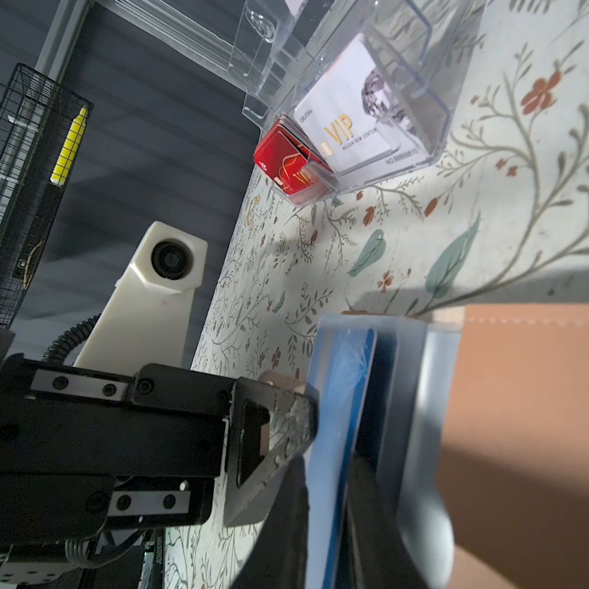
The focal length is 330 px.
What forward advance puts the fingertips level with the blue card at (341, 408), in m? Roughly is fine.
0.02 metres
